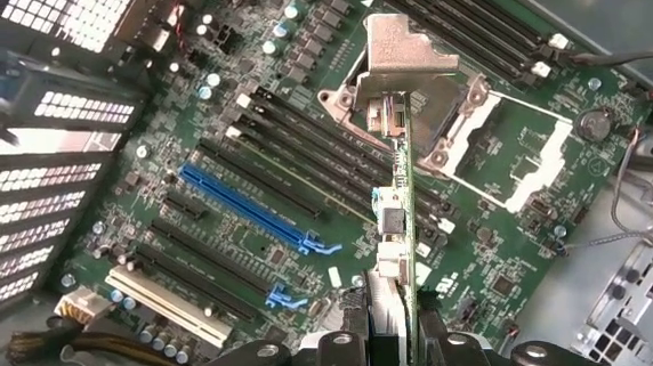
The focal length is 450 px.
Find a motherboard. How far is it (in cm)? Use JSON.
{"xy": [230, 233], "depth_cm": 29.7}
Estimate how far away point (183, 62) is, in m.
0.287
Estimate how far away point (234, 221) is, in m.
0.297
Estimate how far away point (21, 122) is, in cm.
19.2
